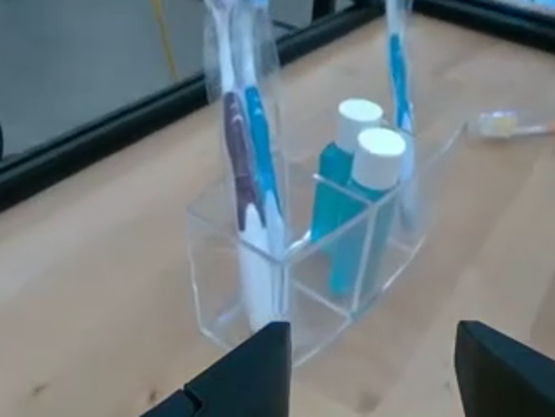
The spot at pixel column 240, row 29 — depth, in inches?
Close to 9.1 inches.

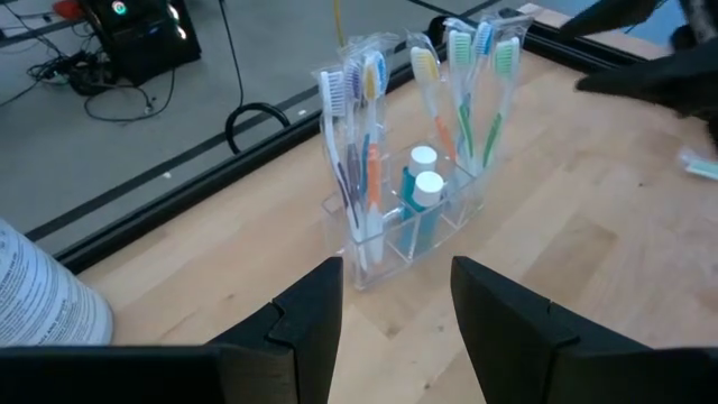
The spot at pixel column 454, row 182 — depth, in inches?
Close to 14.1 inches.

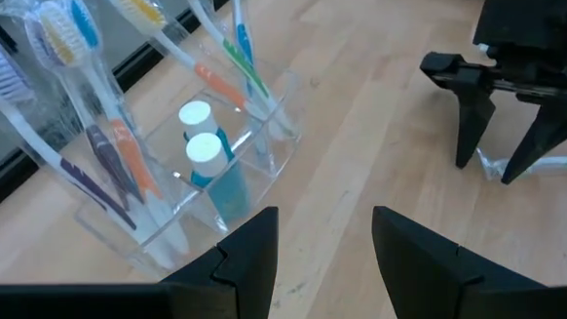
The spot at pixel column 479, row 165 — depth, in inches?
Close to 11.3 inches.

